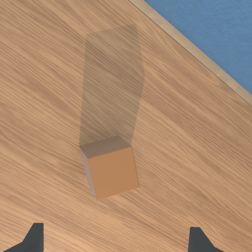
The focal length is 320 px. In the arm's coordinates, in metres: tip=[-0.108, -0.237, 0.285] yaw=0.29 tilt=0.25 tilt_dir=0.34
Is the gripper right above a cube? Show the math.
Cube: at (109, 167)
Going straight down, the gripper lands at: (64, 141)
Gap right in the picture ≈ 0.042 m
Gap up in the picture ≈ -0.018 m
Picture right, in the arm's axes = (cos(yaw), sin(yaw)) = (cos(0.29), sin(0.29)) = (0.958, 0.286)
Picture up, in the arm's axes = (-sin(yaw), cos(yaw)) = (-0.286, 0.958)
Move = gap right × picture right + gap up × picture up = 0.042 × (0.958, 0.286) + (-0.018) × (-0.286, 0.958) = (0.045, -0.005) m
New position = tip + move = (-0.108, -0.237) + (0.045, -0.005) = (-0.063, -0.242) m
Length of the move = √(0.045² + (-0.005)²) = 0.045 m
Lined up (within 0.02 m)? 0.045 ≥ 0.02, so no
